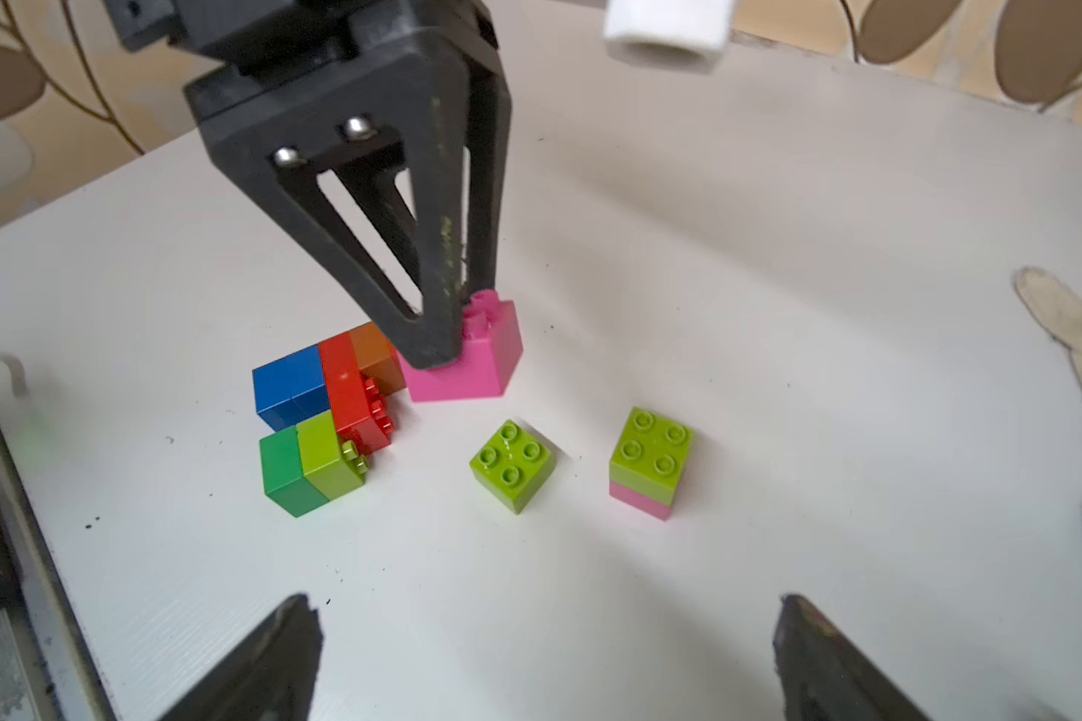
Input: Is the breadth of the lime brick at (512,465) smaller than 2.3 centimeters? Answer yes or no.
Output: no
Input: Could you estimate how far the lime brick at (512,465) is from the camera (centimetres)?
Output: Its depth is about 25.9 centimeters.
